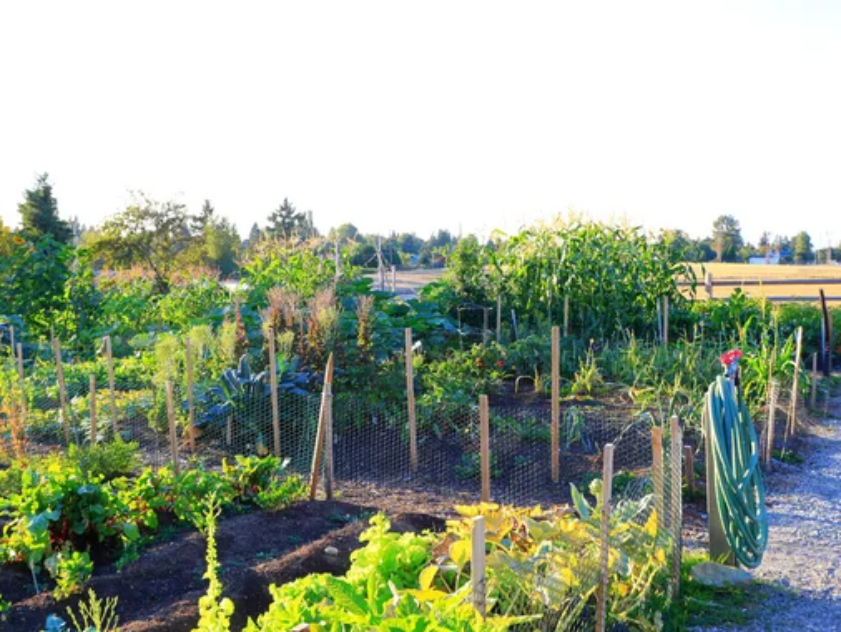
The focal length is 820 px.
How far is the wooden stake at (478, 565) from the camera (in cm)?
265.2
